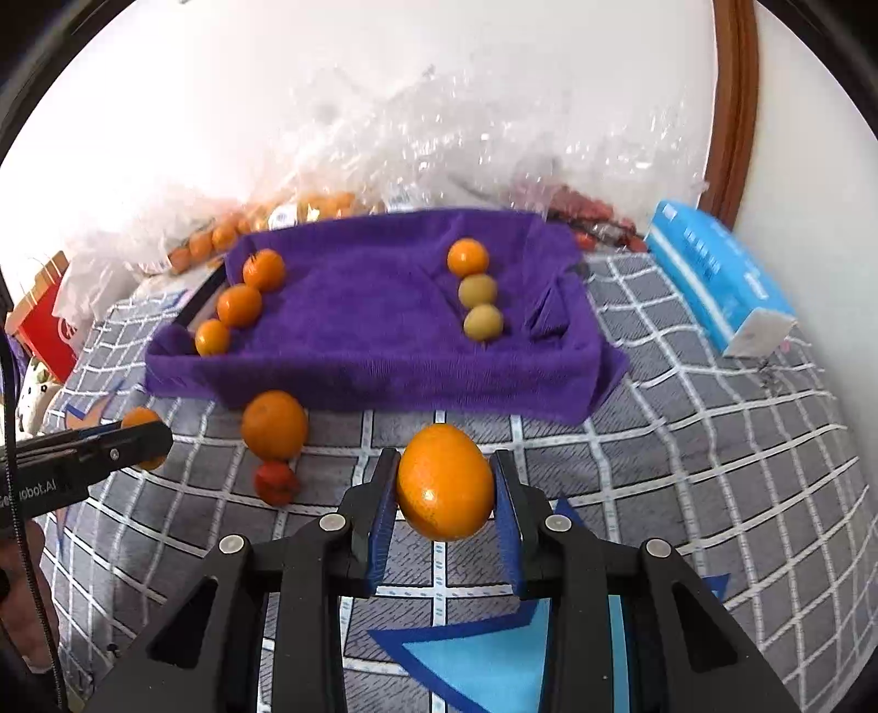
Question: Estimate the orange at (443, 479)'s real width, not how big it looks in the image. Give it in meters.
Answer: 0.030 m

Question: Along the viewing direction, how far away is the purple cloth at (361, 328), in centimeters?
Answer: 24.3 cm

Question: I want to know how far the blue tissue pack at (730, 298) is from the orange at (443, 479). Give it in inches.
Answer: 9.7 in

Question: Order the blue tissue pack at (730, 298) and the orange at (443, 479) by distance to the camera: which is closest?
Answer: The orange

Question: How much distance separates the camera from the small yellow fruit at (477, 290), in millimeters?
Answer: 234 mm

